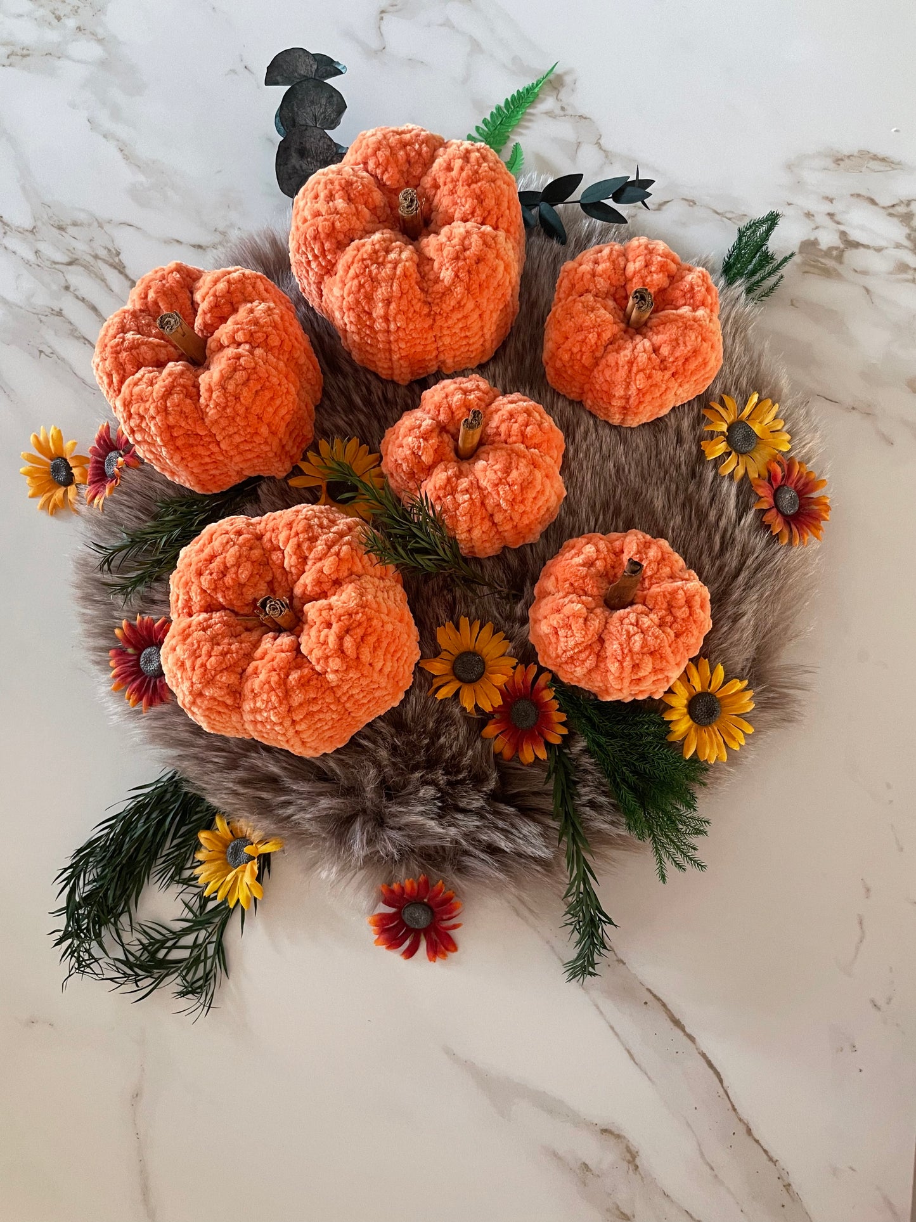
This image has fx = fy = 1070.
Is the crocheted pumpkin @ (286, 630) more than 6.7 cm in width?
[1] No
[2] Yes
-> 2
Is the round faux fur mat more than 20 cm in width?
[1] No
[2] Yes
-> 2
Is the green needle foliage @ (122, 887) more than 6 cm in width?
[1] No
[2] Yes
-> 2
